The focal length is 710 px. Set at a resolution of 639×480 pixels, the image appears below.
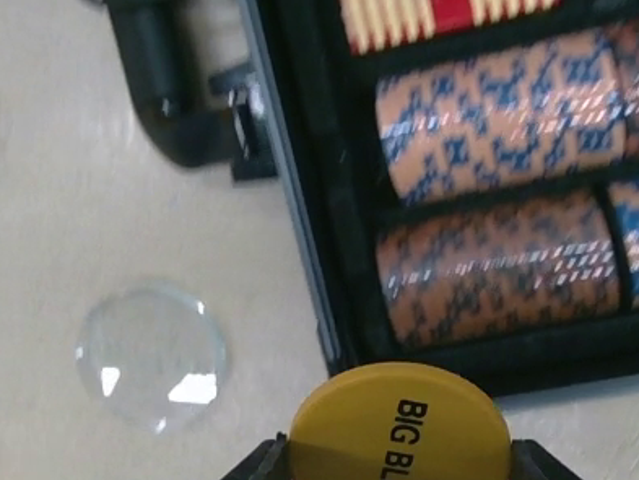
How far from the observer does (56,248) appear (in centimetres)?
29.1

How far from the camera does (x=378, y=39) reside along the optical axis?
22.0 centimetres

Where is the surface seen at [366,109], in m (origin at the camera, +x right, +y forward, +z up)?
(0.016, 0.224, 0.041)

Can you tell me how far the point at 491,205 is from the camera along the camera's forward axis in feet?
0.72

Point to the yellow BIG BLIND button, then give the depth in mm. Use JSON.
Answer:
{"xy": [399, 449], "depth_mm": 145}

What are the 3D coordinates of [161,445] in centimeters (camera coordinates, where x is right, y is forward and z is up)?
(-6.3, 29.4, -8.4)

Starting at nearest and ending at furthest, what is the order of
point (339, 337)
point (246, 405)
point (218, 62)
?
point (339, 337)
point (218, 62)
point (246, 405)

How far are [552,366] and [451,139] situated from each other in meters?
0.08

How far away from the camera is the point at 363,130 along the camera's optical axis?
0.22 metres

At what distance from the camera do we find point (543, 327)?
0.699 ft

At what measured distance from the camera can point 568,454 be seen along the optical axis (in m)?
0.25

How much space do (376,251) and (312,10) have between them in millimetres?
73

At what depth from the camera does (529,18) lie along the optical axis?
212 mm

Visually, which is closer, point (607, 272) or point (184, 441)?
point (607, 272)

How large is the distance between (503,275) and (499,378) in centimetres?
3.5

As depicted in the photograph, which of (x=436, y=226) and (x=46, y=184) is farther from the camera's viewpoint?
(x=46, y=184)

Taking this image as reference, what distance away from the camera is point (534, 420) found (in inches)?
10.01

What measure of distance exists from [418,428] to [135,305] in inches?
6.57
